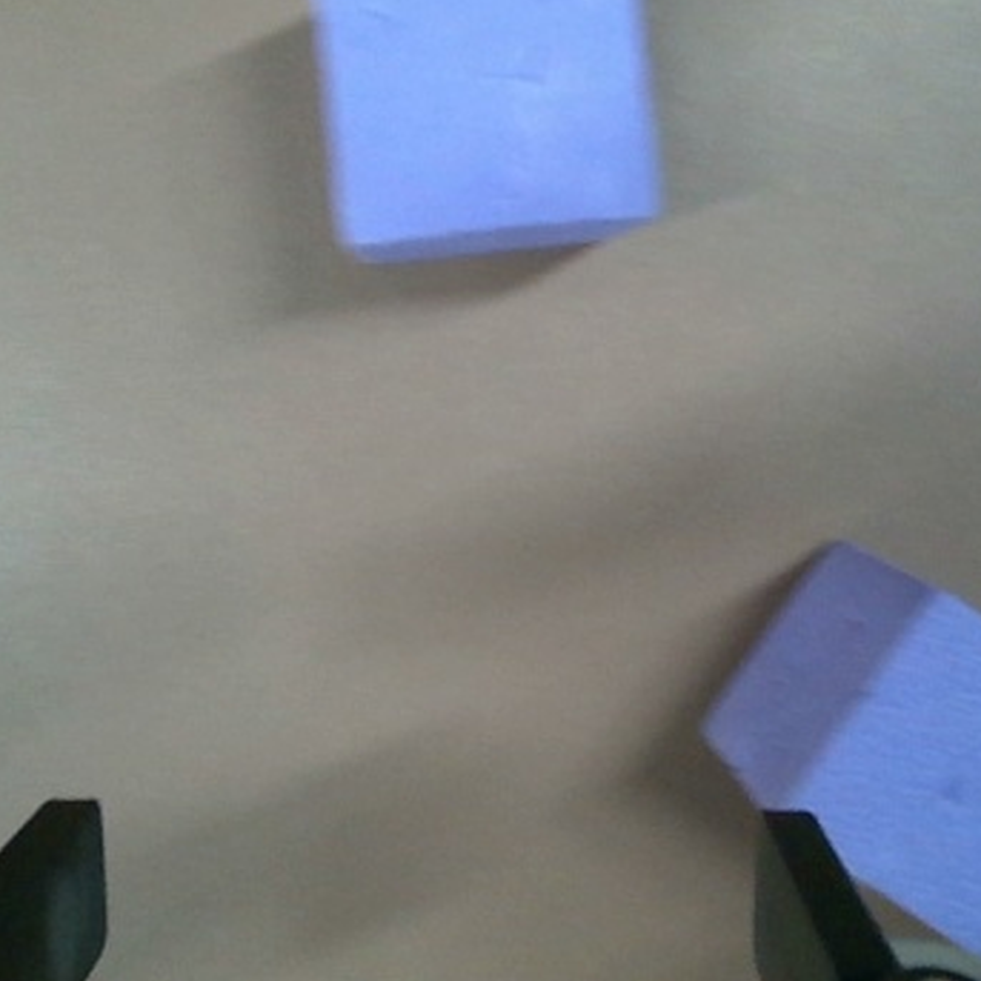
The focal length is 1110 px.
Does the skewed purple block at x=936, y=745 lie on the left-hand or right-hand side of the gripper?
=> right
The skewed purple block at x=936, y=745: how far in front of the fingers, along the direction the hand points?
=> 5.6 cm
